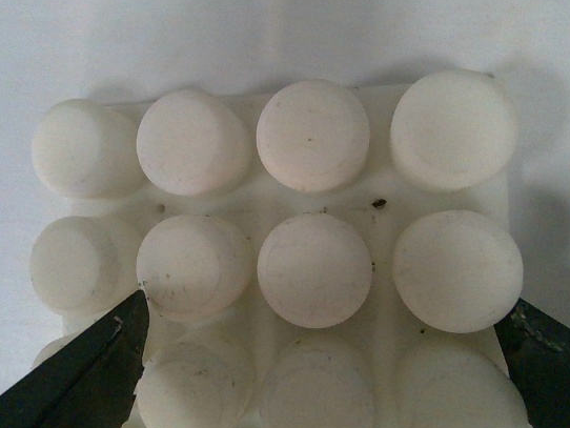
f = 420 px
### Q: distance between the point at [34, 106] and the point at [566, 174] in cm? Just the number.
15.8

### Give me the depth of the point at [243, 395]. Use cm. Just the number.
9.9

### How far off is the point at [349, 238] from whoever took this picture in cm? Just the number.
9.1

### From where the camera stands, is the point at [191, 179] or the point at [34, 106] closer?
point at [191, 179]

